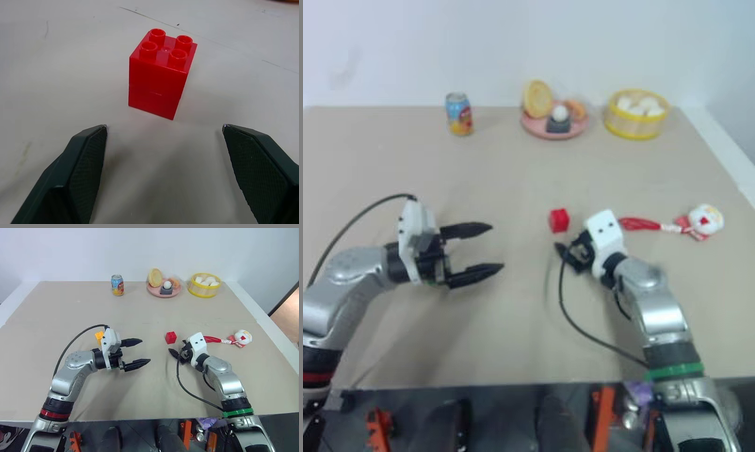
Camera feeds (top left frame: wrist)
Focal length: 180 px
[request] How long is the red cube @ (161, 72) in reality? [millimetres]
[reply] 46 mm or so.
[request] Can I get the width of the red cube @ (161, 72)? [millimetres]
[reply] It measures about 30 mm.
[request] Need depth of the red cube @ (161, 72) from the camera. [millimetres]
[reply] Maybe 91 mm.
